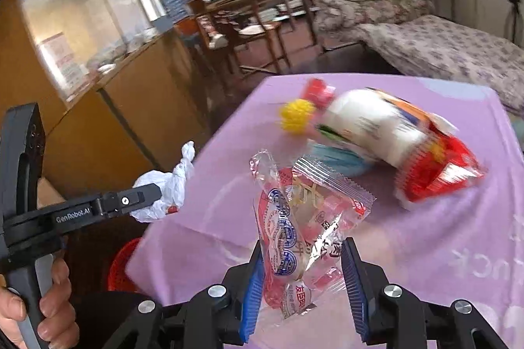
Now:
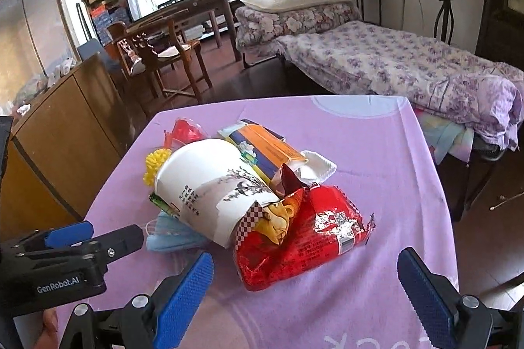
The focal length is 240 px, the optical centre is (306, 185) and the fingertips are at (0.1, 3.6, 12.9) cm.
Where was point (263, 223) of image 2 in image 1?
[434, 147]
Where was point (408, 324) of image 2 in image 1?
[508, 248]
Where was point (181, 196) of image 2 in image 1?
[358, 125]
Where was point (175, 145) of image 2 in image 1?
[313, 98]
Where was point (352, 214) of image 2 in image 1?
[474, 160]
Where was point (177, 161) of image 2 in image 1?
[348, 100]
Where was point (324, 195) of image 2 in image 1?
[457, 143]
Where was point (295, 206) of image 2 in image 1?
[443, 145]
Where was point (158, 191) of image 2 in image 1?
[329, 122]
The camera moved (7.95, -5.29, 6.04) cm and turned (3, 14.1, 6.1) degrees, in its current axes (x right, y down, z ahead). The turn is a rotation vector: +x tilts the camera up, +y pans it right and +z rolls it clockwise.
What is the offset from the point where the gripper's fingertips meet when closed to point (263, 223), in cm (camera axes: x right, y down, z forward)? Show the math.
Same point in image 1: (434, 147)
Lens distortion: too large to triangulate
Depth by eye ≈ 13.3 cm
Right of the camera = (x - centre x) * depth / focal length = (263 - 306) * 13.3 / 240 = -2.4 cm
Down from the camera = (y - centre y) * depth / focal length = (223 - 185) * 13.3 / 240 = 2.1 cm
Offset = (right, down, depth) - fingertips = (-2.4, 2.1, 13.3) - (0.1, 3.6, 12.9) = (-2.5, -1.5, 0.4) cm
Is that point where the fingertips would close? maybe
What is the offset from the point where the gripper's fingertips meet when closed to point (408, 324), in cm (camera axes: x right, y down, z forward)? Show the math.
Same point in image 1: (508, 248)
Lens distortion: too large to triangulate
Depth by eye ≈ 14.7 cm
Right of the camera ≈ 7.7 cm
Down from the camera ≈ 10.5 cm
Offset = (right, down, depth) - fingertips = (7.7, 10.5, 14.7) - (0.1, 3.6, 12.9) = (7.6, 6.9, 1.8) cm
Is that point where the fingertips would close? no
